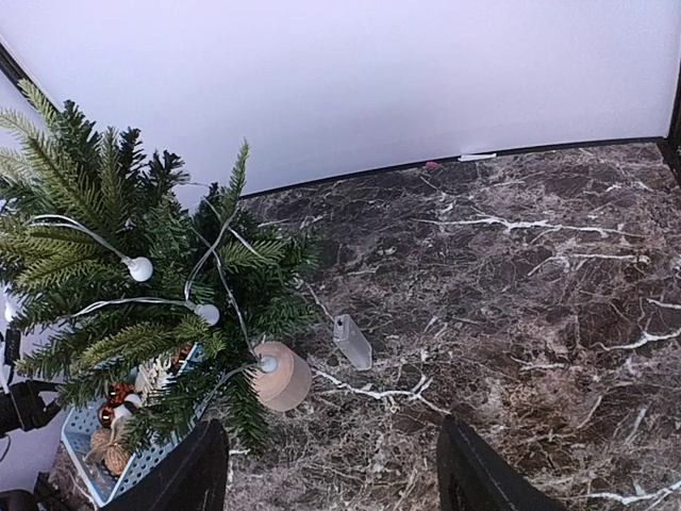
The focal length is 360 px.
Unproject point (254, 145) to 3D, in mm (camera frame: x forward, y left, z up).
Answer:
(668, 146, 212)

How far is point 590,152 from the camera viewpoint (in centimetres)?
45.0

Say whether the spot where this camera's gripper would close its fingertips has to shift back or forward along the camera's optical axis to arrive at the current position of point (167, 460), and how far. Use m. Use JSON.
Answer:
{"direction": "back", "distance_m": 0.025}

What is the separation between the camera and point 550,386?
31.3cm

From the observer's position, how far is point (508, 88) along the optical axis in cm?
46.4

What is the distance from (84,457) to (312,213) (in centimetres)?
56.2

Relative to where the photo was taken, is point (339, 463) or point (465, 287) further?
point (465, 287)

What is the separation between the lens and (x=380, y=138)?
0.600 meters

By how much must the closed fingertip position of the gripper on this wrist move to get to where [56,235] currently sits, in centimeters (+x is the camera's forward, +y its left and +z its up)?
(7.5, 15.8, 6.3)

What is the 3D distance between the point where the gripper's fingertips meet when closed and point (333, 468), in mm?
323

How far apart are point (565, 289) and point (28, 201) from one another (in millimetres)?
522

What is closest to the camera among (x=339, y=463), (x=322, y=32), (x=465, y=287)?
(x=339, y=463)

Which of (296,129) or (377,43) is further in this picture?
(296,129)

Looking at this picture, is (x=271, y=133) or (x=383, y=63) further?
(x=271, y=133)

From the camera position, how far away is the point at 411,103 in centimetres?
53.1

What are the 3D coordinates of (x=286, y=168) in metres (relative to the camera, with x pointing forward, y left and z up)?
(0.704, 0.087, 0.172)

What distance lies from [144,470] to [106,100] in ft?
2.268

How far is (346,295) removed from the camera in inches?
19.46

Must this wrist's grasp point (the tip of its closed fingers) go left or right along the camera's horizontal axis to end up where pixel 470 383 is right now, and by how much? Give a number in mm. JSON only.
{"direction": "right", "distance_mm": 150}

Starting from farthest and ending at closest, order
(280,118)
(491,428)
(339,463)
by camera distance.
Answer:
(280,118) > (339,463) > (491,428)

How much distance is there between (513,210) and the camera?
458 millimetres

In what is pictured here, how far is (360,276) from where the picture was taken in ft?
1.654

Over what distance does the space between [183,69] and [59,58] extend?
0.318m

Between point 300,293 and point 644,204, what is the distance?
0.513 m

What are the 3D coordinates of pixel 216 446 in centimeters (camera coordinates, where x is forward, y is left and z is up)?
(9.0, 3.2, -5.4)

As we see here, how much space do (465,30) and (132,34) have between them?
541 mm

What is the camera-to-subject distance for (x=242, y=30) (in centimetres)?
47.2
